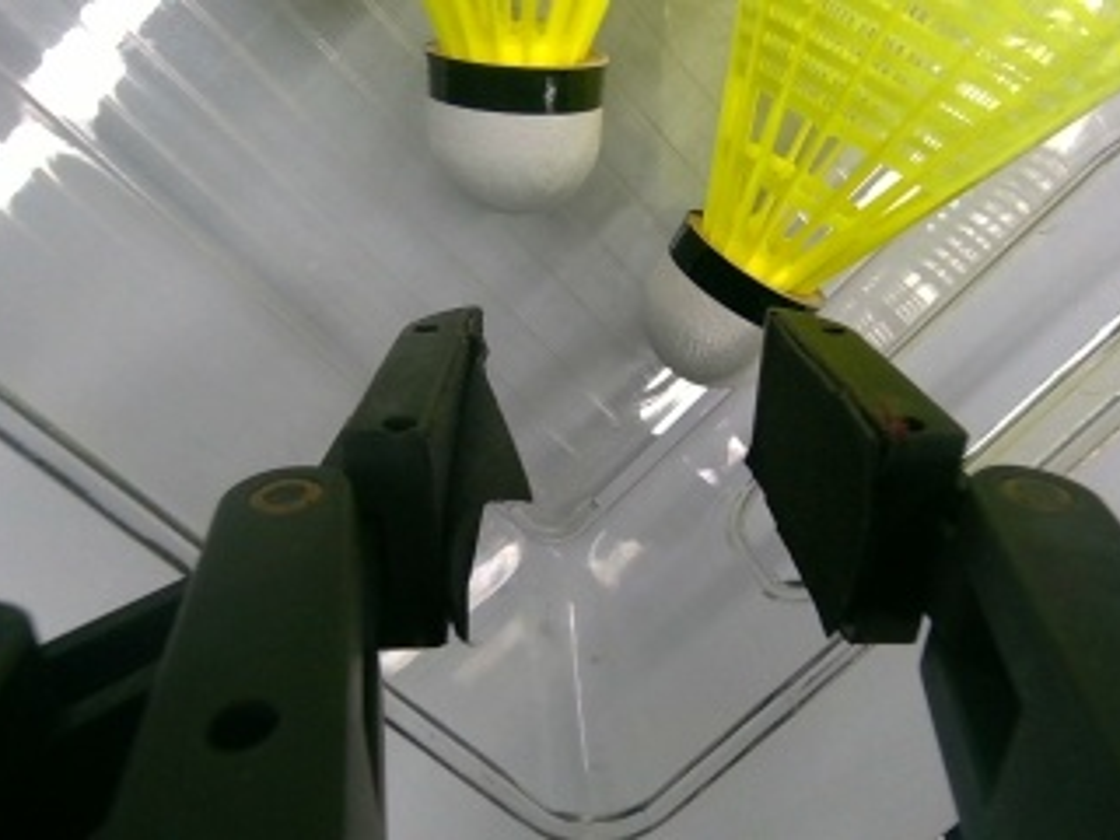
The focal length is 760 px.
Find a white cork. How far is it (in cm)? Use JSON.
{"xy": [516, 155], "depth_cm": 10.7}
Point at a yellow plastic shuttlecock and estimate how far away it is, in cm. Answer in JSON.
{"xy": [516, 61], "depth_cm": 10.1}
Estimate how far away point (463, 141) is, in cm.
10.7
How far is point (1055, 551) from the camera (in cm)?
6.6
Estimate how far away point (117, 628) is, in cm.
6.7
